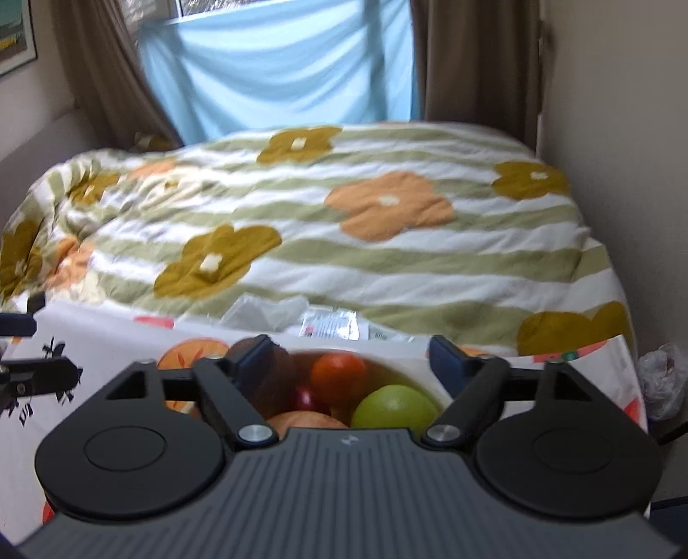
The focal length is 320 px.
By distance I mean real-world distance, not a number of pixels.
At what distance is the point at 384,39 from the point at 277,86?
522mm

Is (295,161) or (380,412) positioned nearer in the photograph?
(380,412)

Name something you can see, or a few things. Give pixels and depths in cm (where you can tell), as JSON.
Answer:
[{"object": "plastic bag", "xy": [664, 381]}, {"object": "small red fruit", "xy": [306, 398], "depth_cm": 19.0}, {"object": "green apple", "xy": [394, 406], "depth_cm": 16.1}]

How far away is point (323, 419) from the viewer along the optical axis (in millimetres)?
141

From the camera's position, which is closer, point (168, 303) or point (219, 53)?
point (168, 303)

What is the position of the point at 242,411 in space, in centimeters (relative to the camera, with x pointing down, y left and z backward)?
(3.4, 2.4, -6.6)

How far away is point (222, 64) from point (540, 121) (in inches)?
55.36

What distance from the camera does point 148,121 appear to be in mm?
1317

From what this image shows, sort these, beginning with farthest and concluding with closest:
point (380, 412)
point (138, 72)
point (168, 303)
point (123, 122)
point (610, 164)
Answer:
1. point (123, 122)
2. point (138, 72)
3. point (610, 164)
4. point (168, 303)
5. point (380, 412)

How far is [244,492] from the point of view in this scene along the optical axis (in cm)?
4.1

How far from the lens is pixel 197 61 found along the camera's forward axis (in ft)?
3.86

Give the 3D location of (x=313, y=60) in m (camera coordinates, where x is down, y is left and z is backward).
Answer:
(-0.894, 0.149, -1.187)

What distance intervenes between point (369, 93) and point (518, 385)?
1.44 meters

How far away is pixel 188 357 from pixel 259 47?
1403 millimetres

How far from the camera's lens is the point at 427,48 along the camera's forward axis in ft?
3.23

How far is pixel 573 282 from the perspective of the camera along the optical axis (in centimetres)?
47.1

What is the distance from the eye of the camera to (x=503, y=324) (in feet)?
1.45

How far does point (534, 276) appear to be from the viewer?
502 millimetres
